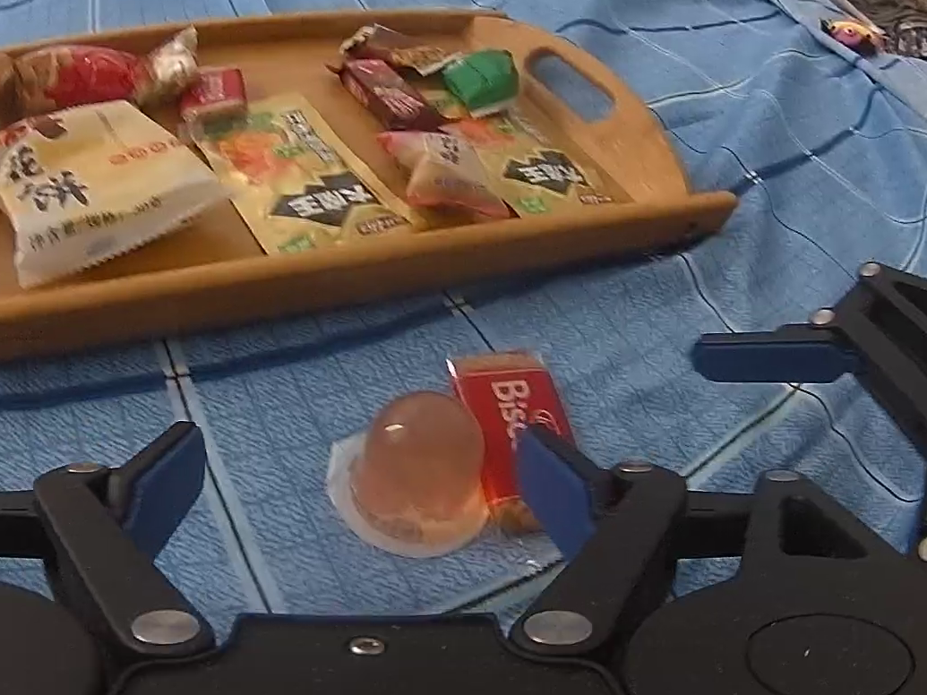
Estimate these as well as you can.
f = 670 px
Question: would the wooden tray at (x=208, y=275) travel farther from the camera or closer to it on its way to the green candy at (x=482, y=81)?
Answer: farther

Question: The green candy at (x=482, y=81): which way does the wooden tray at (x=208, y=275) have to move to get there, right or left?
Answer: right

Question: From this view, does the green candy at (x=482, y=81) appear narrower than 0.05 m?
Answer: yes

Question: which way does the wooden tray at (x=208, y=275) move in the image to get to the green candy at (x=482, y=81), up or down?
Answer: up

